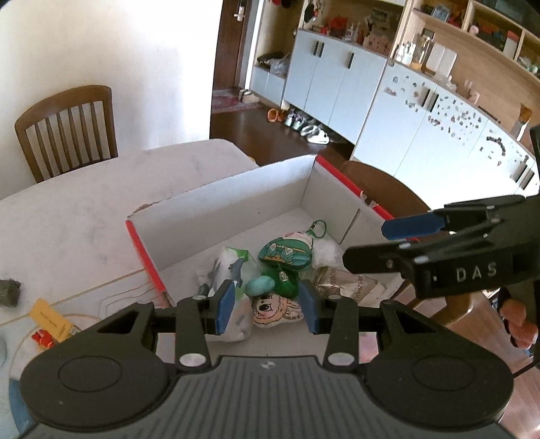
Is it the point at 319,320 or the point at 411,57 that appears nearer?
the point at 319,320

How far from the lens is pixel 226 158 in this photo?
51.0 cm

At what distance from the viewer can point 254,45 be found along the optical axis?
2333 mm

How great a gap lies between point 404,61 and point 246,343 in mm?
1984

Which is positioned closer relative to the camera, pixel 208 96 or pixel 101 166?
pixel 101 166

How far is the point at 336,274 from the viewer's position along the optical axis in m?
0.298

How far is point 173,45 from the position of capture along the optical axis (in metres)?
0.852

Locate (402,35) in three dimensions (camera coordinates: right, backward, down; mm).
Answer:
(956, -1214, -1347)

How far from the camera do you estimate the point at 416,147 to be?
1503 mm

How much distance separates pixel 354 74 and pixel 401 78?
412mm

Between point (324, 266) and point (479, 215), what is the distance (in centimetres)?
21.5

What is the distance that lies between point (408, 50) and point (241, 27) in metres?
1.902

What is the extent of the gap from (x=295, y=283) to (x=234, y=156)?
321mm

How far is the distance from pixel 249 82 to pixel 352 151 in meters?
1.564

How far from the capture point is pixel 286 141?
85.44 inches

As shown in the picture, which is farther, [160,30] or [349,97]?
[349,97]

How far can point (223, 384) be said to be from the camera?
51 mm

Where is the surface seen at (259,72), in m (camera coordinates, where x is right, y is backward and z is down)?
(-0.095, -2.502, -1.741)

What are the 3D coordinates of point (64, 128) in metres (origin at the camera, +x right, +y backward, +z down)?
(-0.858, -0.751, -0.411)

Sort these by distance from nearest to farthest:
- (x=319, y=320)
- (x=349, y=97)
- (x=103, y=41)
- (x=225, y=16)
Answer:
(x=319, y=320), (x=103, y=41), (x=349, y=97), (x=225, y=16)

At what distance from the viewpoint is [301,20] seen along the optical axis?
1.776m

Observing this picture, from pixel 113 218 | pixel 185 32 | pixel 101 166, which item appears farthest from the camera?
pixel 185 32

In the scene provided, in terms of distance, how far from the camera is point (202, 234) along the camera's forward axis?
1.060 feet
